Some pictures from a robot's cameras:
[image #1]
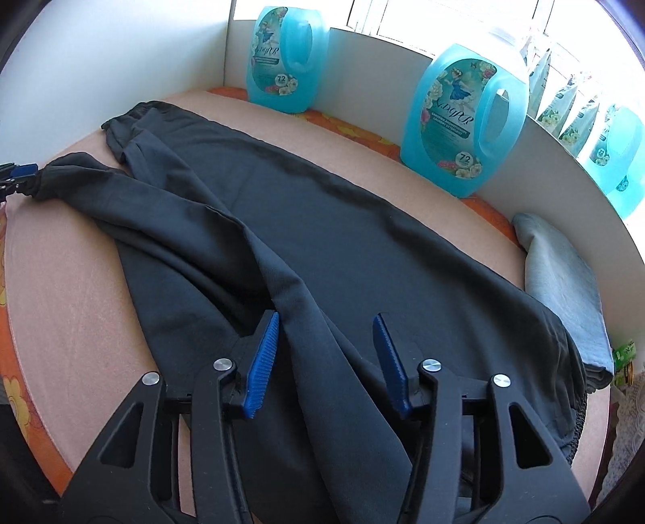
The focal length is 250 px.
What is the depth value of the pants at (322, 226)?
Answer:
9.0 in.
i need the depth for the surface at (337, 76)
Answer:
14.8 in.
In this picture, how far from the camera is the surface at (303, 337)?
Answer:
5.3 in.
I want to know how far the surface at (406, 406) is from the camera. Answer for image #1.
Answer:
2.4 in.
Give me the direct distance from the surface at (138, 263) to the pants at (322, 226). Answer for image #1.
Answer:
6.5 in.
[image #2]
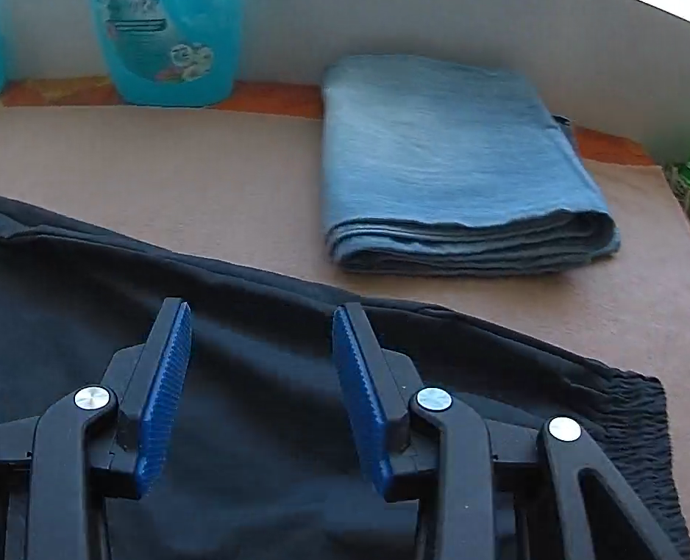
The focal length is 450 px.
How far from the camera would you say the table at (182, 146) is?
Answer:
15.5 in.
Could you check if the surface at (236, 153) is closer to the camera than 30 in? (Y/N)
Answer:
Y.
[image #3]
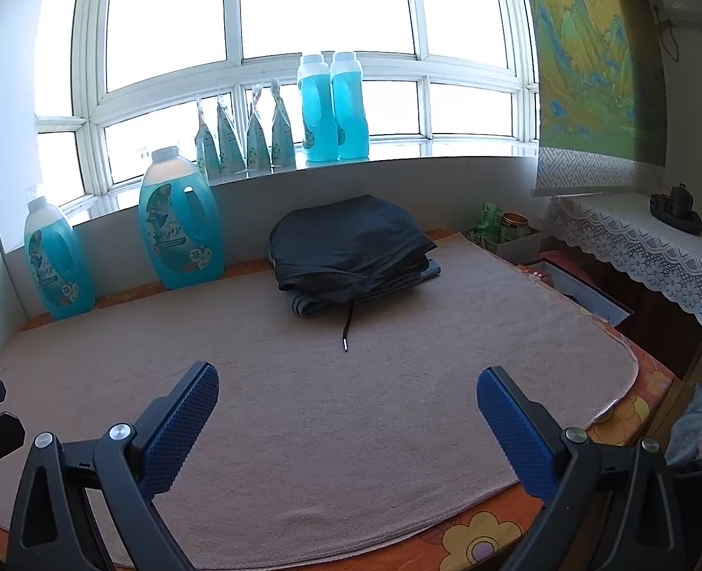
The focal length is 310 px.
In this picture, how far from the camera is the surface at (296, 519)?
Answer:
7.7 in.
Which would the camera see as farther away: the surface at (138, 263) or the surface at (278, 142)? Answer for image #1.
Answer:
The surface at (278, 142).
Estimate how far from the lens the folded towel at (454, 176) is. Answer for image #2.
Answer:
14.0 in.
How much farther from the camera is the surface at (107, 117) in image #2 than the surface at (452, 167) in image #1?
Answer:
3.8 in.
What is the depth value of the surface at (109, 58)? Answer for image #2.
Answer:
15.4 in.
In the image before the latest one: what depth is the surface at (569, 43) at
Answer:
16.7 in.
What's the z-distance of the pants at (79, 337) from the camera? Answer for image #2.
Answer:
9.8 in.
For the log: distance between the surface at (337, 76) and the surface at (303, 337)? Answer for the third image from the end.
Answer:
17.7 in.
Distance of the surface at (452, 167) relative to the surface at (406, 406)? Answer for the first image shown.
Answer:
13.8 in.
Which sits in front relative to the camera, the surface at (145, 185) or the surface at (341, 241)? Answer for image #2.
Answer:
The surface at (341, 241).
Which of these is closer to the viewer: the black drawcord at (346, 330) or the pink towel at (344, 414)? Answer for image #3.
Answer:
The pink towel.
